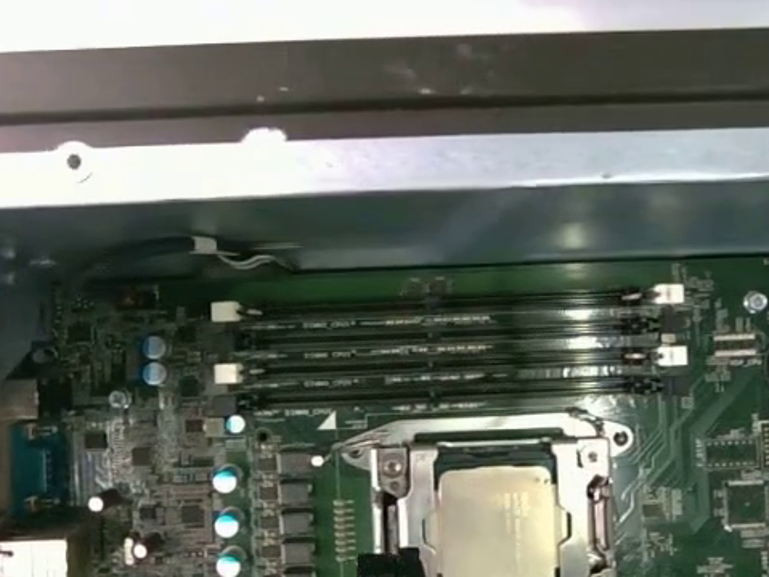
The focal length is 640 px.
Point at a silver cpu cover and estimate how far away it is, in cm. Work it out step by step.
Pixel: (511, 536)
Opposite edges: (374, 529), (614, 517)
Size in pixels = √((614 − 374)² + (529 − 517)²) = 240 px
Actual size ≈ 8.3 cm
Depth = focal length × actual size / size in pixels = 640 × 8.3 / 240 = 22.1 cm
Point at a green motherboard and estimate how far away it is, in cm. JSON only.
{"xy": [204, 402], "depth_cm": 22.3}
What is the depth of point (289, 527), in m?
0.216
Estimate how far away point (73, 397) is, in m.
0.222
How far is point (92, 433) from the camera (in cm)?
22.2
